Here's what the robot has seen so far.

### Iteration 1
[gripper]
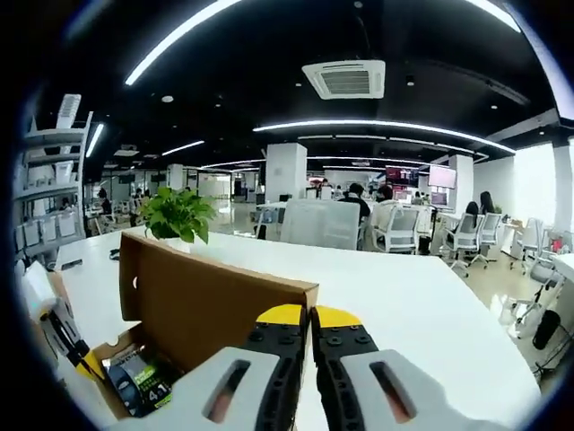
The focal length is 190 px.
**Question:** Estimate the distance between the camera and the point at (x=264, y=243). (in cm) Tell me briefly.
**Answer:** It's roughly 105 cm from the lens.

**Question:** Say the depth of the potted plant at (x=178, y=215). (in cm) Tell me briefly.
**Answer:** About 60 cm from the camera.

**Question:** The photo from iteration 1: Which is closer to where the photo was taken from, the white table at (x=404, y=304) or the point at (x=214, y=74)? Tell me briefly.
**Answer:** The white table at (x=404, y=304) is closer.

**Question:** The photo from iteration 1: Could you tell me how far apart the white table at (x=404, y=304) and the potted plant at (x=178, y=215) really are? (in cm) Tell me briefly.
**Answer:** Close to 82 cm.


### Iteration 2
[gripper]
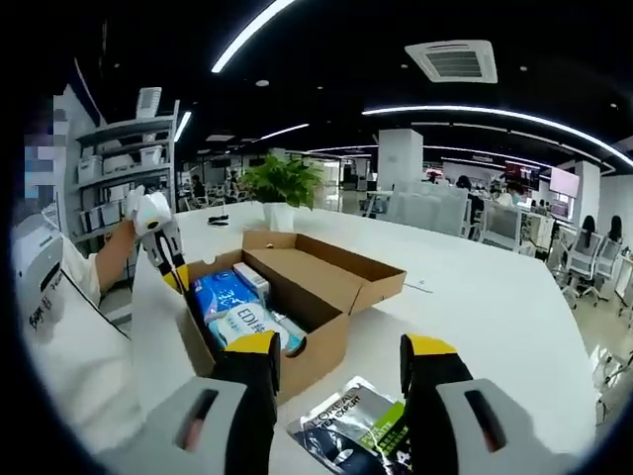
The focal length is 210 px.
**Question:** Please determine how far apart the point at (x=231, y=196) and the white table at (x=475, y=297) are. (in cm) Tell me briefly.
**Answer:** Around 540 cm, point to point.

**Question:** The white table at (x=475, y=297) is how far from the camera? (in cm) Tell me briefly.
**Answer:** About 40 cm.

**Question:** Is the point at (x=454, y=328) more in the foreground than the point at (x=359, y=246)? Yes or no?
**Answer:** Yes


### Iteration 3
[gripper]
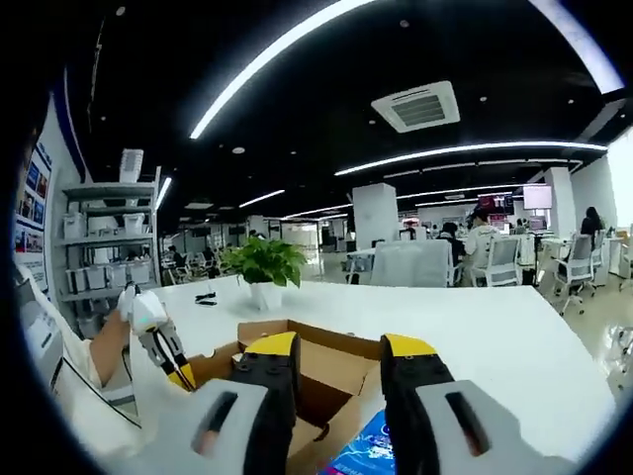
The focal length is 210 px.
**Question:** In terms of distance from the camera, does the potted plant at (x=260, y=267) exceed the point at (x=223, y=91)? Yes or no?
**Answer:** No

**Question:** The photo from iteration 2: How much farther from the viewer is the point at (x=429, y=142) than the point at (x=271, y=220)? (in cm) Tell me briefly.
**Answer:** Roughly 391 cm farther from the camera.

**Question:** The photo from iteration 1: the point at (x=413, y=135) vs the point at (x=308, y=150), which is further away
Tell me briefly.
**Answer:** I think the point at (x=308, y=150).

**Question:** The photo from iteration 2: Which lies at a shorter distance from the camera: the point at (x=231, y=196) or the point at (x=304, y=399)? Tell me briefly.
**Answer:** The point at (x=304, y=399) is closest.

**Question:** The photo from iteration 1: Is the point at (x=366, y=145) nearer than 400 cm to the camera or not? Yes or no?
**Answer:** No

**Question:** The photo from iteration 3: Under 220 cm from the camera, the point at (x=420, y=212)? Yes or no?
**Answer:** No

